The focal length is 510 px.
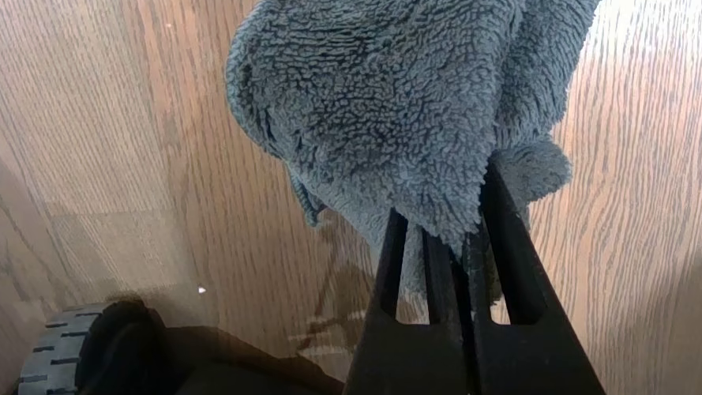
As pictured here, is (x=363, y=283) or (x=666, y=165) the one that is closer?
(x=666, y=165)

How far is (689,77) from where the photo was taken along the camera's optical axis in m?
0.41

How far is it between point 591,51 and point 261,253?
36.0 centimetres

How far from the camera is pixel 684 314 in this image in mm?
504

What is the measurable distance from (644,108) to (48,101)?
20.81 inches

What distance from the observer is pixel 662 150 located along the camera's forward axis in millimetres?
436

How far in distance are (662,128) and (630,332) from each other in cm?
22.9

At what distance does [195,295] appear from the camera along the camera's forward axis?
548mm

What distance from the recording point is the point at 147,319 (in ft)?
1.79

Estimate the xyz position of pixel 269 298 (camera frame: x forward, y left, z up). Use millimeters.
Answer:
(541, 84, -103)

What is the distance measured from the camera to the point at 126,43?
44.3 cm

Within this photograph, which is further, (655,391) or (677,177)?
(655,391)

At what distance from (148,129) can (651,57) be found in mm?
447

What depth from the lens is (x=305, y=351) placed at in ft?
1.86

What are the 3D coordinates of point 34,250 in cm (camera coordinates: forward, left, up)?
(54.1, 31.6, -5.2)

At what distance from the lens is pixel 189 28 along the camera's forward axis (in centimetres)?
43.2
